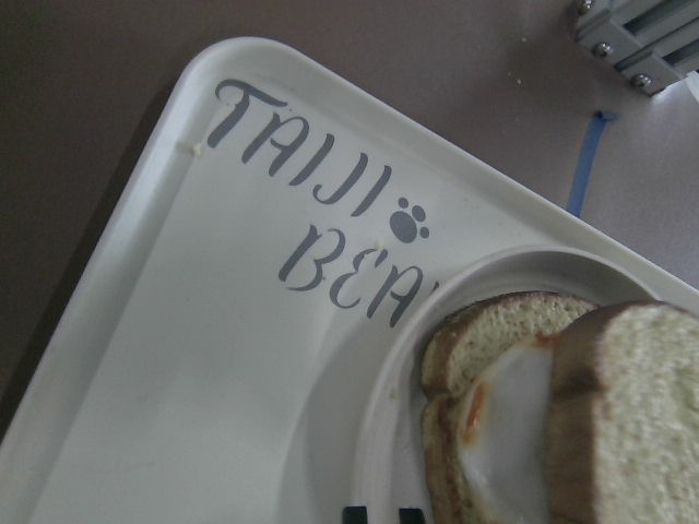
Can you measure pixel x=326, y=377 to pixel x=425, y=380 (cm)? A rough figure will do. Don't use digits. Four centimetres.
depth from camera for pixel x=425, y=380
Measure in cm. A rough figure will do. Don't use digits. Twenty centimetres.
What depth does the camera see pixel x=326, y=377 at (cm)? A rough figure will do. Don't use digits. Twenty centimetres.
